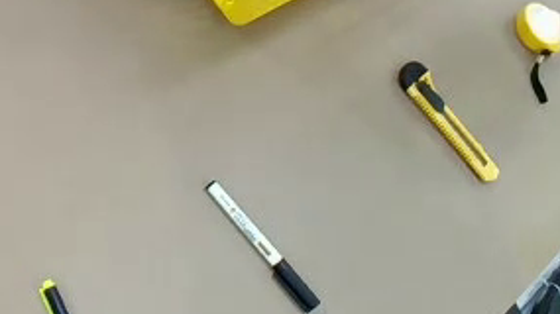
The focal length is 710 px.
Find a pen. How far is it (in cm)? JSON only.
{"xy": [283, 271], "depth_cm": 58.8}
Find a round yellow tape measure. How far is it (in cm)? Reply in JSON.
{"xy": [541, 30], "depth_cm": 75.5}
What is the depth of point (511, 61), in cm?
75.4
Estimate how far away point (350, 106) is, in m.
0.668
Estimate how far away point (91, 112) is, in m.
0.591
